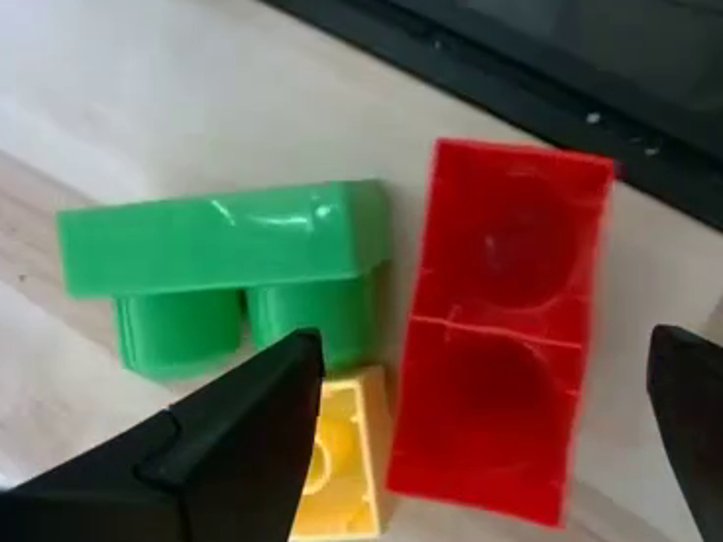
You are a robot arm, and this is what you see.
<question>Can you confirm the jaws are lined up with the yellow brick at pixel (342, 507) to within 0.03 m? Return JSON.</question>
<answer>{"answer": false}</answer>
